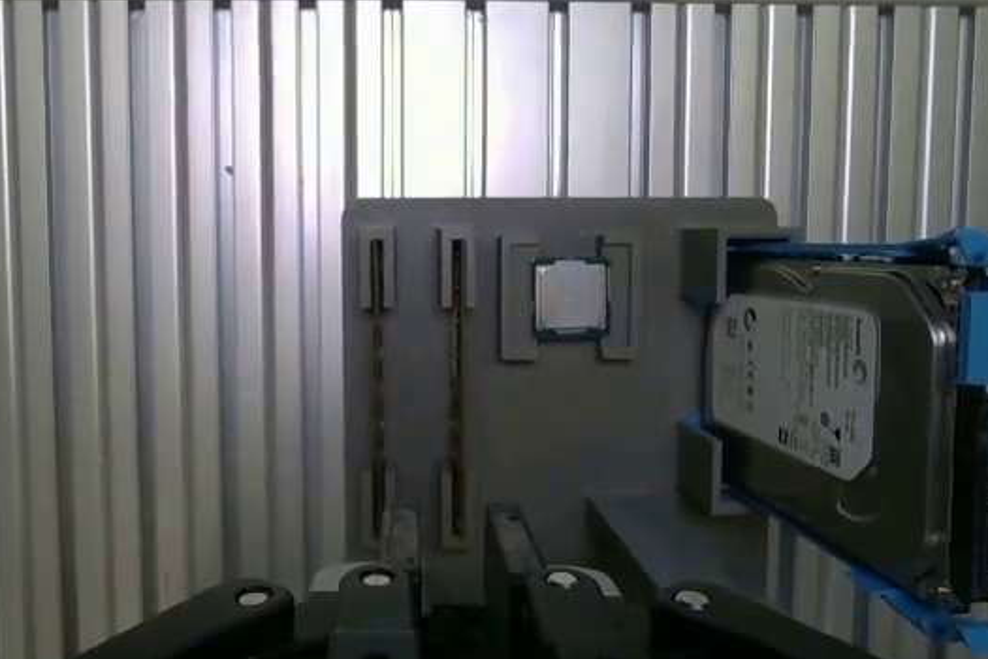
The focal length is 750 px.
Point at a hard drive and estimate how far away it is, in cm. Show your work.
Position in the image: (840, 409)
Endpoints: (850, 560), (854, 261)
Size in the image = sqrt((854 - 850)^2 + (560 - 261)^2) = 299 px
True size ≈ 10.0 cm
Distance = focal length * true size / size in the image = 750 * 10.0 / 299 = 25.1 cm
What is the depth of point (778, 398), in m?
0.29
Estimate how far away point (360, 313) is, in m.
0.35
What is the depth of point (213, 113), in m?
0.35
